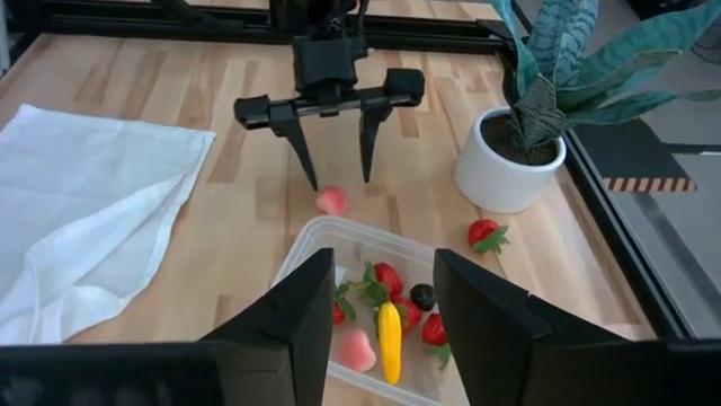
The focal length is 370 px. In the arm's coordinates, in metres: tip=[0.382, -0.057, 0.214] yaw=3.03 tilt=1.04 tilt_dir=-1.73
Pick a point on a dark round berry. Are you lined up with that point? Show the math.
Dark round berry: pixel (421, 292)
Where the gripper would land if lowered straight down: below the picture
Gap right in the picture ≈ 0.062 m
Gap up in the picture ≈ 0.087 m
Picture right, in the arm's axes = (cos(yaw), sin(yaw)) = (cos(3.03), sin(3.03)) = (-0.994, 0.111)
Picture up, in the arm's axes = (-sin(yaw), cos(yaw)) = (-0.111, -0.994)
Move = gap right × picture right + gap up × picture up = 0.062 × (-0.994, 0.111) + 0.087 × (-0.111, -0.994) = (-0.071, -0.080) m
Goal = tip + move = (0.382, -0.057) + (-0.071, -0.080) = (0.311, -0.137) m
Distance to move = √((-0.071)² + (-0.080)²) = 0.107 m
Lined up (within 0.02 m)? 0.107 ≥ 0.02, so no
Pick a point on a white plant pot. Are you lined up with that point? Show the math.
White plant pot: pixel (501, 184)
Where the gripper would land if lowered straight down: below the picture
Gap right in the picture ≈ 0.154 m
Gap up in the picture ≈ 0.201 m
Picture right, in the arm's axes = (cos(yaw), sin(yaw)) = (cos(3.03), sin(3.03)) = (-0.994, 0.111)
Picture up, in the arm's axes = (-sin(yaw), cos(yaw)) = (-0.111, -0.994)
Move = gap right × picture right + gap up × picture up = 0.154 × (-0.994, 0.111) + 0.201 × (-0.111, -0.994) = (-0.175, -0.183) m
Goal = tip + move = (0.382, -0.057) + (-0.175, -0.183) = (0.207, -0.240) m
Distance to move = √((-0.175)² + (-0.183)²) = 0.253 m
Lined up (within 0.02 m)? 0.253 ≥ 0.02, so no
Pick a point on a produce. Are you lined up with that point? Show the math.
Produce: pixel (487, 235)
Where the gripper would land if lowered straight down: below the picture
Gap right in the picture ≈ 0.134 m
Gap up in the picture ≈ 0.150 m
Picture right, in the arm's axes = (cos(yaw), sin(yaw)) = (cos(3.03), sin(3.03)) = (-0.994, 0.111)
Picture up, in the arm's axes = (-sin(yaw), cos(yaw)) = (-0.111, -0.994)
Move = gap right × picture right + gap up × picture up = 0.134 × (-0.994, 0.111) + 0.150 × (-0.111, -0.994) = (-0.150, -0.134) m
Goal = tip + move = (0.382, -0.057) + (-0.150, -0.134) = (0.232, -0.191) m
Distance to move = √((-0.150)² + (-0.134)²) = 0.201 m
Lined up (within 0.02 m)? 0.201 ≥ 0.02, so no
